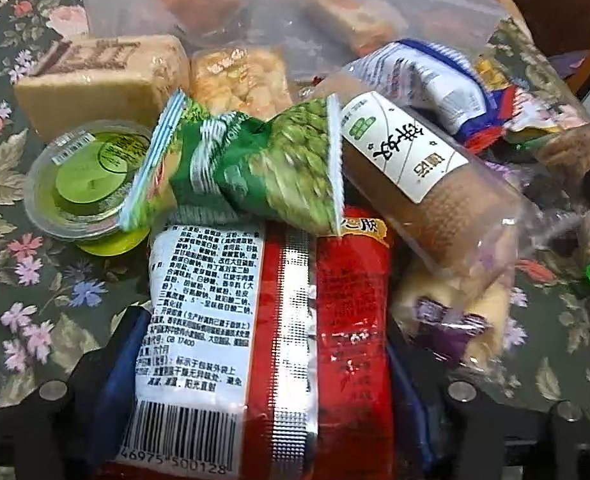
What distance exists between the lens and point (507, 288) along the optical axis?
137 millimetres

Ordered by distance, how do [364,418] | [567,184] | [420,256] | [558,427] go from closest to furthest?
[558,427] < [364,418] < [420,256] < [567,184]

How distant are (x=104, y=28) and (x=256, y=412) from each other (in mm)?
171

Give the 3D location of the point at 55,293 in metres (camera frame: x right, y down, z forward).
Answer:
(-0.092, 0.022, 0.131)

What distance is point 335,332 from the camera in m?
0.098

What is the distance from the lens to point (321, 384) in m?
0.089

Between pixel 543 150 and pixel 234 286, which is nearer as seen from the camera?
pixel 234 286

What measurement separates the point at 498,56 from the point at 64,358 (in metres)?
0.397

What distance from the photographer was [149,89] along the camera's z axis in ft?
0.446

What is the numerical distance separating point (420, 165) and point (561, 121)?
0.260 metres

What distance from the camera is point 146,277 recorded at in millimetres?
146

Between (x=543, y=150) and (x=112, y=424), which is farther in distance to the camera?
(x=543, y=150)

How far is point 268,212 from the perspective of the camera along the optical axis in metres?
0.103

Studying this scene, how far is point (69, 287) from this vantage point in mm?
135

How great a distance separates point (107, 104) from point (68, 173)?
0.109 ft

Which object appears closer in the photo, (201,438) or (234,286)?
(201,438)

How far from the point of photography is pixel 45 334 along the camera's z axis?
0.386 feet

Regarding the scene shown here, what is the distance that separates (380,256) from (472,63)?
209 mm

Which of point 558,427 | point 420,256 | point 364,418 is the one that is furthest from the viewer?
point 420,256

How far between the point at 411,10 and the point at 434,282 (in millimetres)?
157

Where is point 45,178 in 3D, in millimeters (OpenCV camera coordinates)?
(-94, -22, 125)

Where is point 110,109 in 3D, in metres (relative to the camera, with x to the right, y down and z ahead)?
(-0.074, -0.052, 0.140)

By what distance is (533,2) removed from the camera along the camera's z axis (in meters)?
1.553
